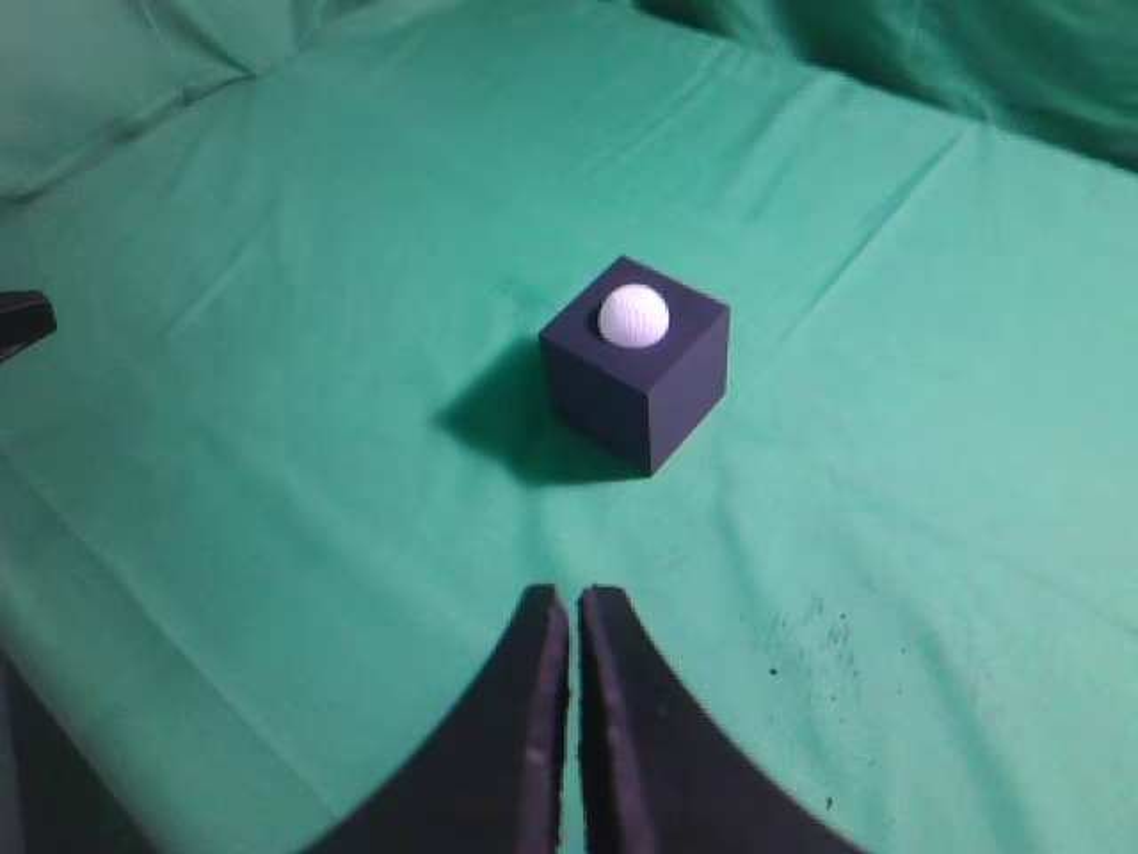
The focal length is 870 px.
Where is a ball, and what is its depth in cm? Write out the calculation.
Pixel: (635, 315)
Endpoints: (598, 315), (669, 315)
Apparent size = 669 - 598 = 71 px
True size ≈ 4.0 cm
Depth = focal length * true size / apparent size = 870 * 4.0 / 71 = 49.0 cm
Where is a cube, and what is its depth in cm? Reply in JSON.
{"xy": [651, 385], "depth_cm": 47.0}
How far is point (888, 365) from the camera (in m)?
0.560
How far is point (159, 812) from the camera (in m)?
0.439
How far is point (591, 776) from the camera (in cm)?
9.7
